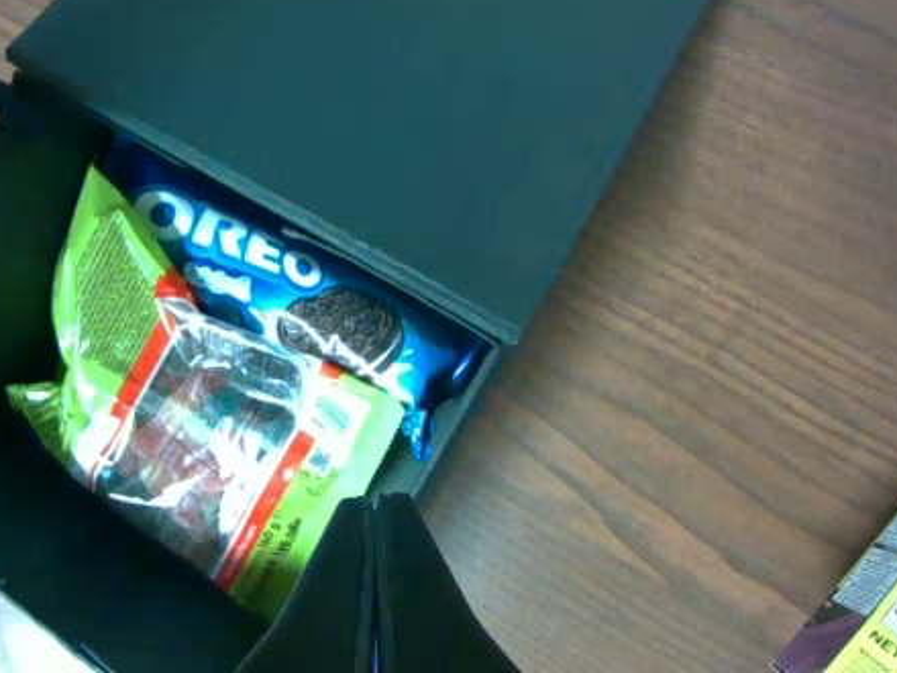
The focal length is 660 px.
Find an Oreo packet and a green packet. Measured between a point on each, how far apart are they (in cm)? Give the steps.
Oreo packet: at (274, 284), depth ≈ 25.0 cm
Green packet: at (204, 425), depth ≈ 27.6 cm
Difference in the image plane ≈ 6.7 cm
Depth difference = 27.6 − 25.0 = 2.6 cm
Straight-line distance = √(difference in the image plane² + depth difference²) = √(6.7² + 2.6²) = 7.2 cm
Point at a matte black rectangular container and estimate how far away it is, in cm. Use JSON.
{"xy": [404, 82], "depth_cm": 22.1}
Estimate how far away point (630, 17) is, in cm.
22.7
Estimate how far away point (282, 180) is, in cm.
20.9
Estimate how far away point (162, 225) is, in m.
0.266
